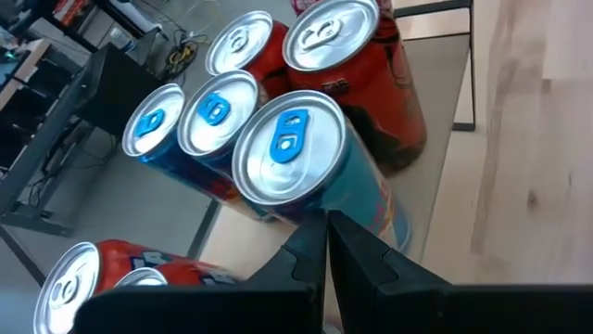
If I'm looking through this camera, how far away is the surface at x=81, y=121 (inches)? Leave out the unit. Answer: 101.3
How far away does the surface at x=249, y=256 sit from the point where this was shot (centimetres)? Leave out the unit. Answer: 26.8
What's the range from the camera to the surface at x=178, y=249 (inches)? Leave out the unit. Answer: 67.8
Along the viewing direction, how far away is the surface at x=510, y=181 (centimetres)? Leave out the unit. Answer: 32.4
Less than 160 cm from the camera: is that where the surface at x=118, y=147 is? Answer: No
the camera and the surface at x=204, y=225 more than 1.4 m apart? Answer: Yes
